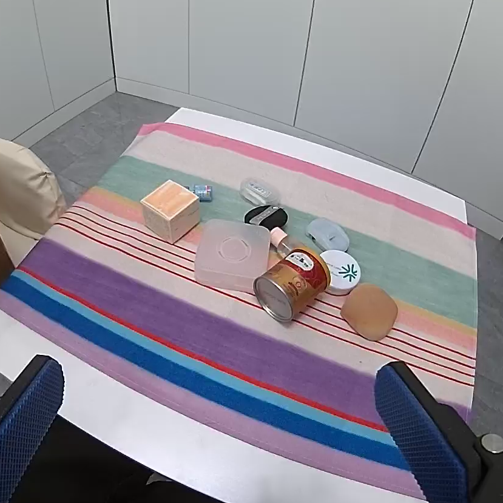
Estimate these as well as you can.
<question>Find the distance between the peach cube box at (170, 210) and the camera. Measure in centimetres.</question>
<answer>42.1 centimetres.</answer>
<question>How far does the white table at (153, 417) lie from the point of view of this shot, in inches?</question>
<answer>12.5 inches.</answer>
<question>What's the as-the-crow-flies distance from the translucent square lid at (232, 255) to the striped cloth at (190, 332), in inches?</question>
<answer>3.8 inches.</answer>
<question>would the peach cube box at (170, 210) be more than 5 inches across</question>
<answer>No.</answer>
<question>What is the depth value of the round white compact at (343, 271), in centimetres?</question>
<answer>41.0 centimetres.</answer>
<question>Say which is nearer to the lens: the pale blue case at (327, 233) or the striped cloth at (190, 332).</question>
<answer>The striped cloth.</answer>
